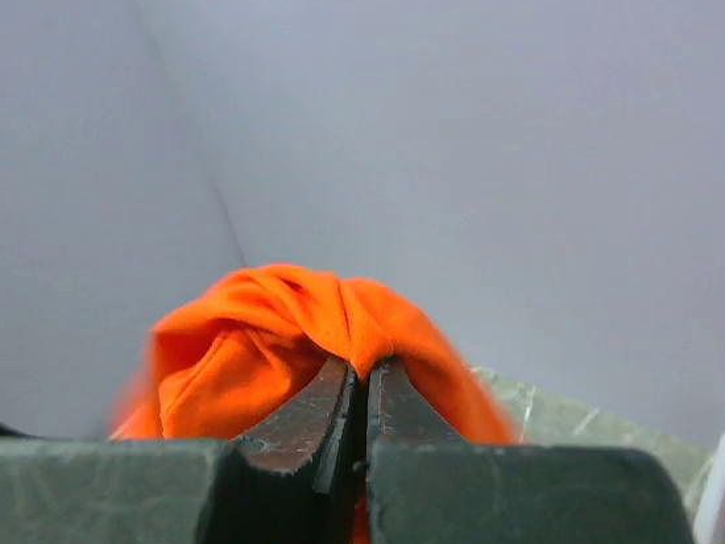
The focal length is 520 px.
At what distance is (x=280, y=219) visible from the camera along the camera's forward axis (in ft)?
2.811

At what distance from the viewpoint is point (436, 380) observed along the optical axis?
5.11 inches

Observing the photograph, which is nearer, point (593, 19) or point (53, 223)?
point (593, 19)

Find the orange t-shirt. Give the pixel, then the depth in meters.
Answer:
[284,327], 0.138 meters

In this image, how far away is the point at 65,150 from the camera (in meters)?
0.684

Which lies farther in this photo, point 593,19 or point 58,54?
point 58,54

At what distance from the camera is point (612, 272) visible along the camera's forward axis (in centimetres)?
56.4

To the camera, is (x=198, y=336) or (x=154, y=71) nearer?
(x=198, y=336)

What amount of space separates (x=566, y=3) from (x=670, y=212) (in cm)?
21.8

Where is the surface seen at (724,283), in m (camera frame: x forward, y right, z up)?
(0.499, 0.363, -0.012)

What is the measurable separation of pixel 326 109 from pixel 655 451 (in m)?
0.612

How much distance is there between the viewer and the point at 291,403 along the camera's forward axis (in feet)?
0.312

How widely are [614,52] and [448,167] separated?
0.713 ft

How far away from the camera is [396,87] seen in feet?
1.859

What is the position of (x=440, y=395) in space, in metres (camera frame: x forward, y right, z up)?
(0.131, 0.020, -0.032)

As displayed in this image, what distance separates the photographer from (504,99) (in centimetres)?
50.5

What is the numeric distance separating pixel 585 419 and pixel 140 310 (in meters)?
0.699

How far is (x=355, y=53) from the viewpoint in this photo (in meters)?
0.569
